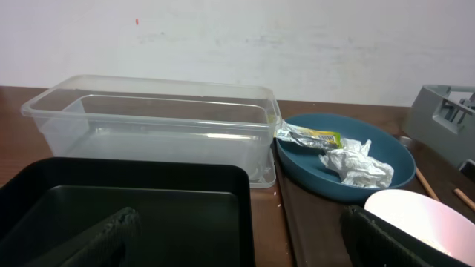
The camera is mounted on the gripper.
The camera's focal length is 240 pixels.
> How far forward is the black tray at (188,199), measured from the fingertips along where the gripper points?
174 millimetres
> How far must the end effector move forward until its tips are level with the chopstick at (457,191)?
210 millimetres
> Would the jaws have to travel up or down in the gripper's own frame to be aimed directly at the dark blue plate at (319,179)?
down
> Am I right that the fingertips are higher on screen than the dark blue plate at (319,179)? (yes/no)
no
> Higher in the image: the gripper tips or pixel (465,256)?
the gripper tips
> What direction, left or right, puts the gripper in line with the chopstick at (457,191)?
right
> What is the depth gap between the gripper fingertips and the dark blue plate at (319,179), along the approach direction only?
176 millimetres
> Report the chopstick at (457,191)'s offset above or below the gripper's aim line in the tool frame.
down by 160 millimetres
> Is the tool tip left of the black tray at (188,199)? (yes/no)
no
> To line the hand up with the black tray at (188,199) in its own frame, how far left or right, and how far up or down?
left by 66 millimetres; down by 143 millimetres
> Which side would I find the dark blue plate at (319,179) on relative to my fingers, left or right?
right
